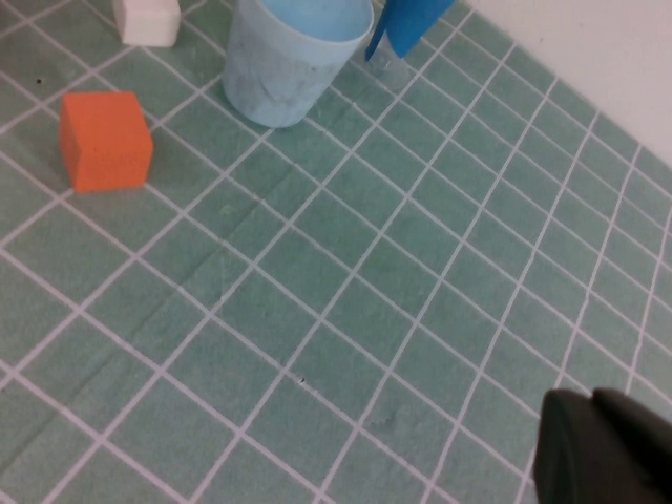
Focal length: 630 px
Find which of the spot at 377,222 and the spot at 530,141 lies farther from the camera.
spot at 530,141

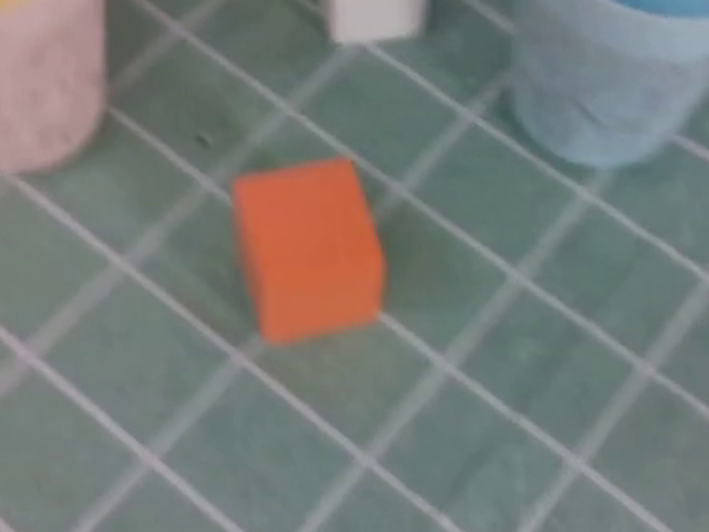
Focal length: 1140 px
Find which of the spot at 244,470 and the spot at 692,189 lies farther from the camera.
spot at 692,189

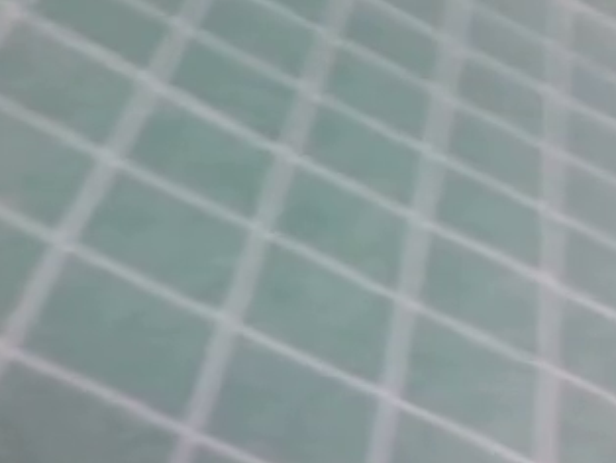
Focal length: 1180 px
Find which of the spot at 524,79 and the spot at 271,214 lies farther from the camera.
spot at 524,79

